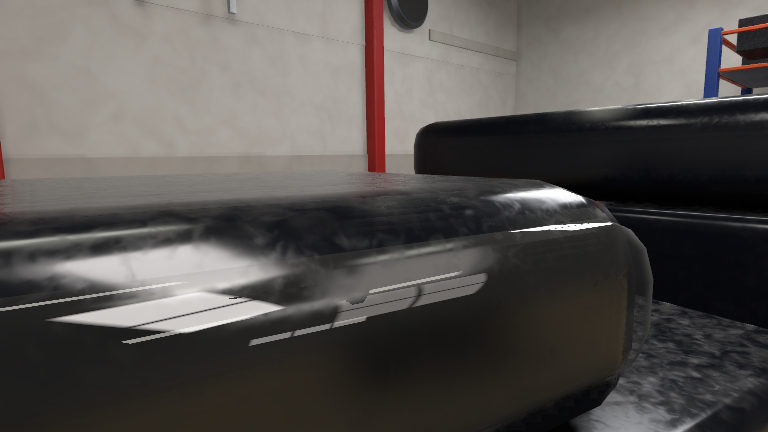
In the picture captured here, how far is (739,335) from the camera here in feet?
3.900

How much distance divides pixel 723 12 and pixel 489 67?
309.4cm

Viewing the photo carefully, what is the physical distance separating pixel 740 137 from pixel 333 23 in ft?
14.457

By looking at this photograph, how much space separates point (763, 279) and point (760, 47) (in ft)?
10.826

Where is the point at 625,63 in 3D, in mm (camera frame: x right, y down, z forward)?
(3571, -2255, 6615)

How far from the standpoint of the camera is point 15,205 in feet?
1.564

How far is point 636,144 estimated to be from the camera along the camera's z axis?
7.350 feet

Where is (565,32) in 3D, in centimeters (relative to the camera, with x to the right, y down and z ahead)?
(292.9, -296.2, 722.0)

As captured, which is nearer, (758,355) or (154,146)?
(758,355)

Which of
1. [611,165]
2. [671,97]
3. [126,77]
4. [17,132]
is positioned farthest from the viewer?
[671,97]

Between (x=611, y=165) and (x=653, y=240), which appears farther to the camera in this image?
(x=611, y=165)

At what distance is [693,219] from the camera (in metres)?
2.037

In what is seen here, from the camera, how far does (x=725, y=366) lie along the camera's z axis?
1019 mm

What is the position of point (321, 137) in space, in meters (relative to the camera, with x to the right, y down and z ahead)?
(-0.742, -0.932, 5.311)

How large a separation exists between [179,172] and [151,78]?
86.7 cm

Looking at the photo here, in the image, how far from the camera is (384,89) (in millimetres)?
5910

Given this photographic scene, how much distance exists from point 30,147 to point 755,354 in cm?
447.5

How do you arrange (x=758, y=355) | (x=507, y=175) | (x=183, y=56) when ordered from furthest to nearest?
(x=183, y=56)
(x=507, y=175)
(x=758, y=355)

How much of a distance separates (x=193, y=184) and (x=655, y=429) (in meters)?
0.936

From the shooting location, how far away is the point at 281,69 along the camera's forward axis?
488.4cm

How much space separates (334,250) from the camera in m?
0.484

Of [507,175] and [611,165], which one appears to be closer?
[611,165]

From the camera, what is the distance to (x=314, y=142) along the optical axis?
525.2 cm
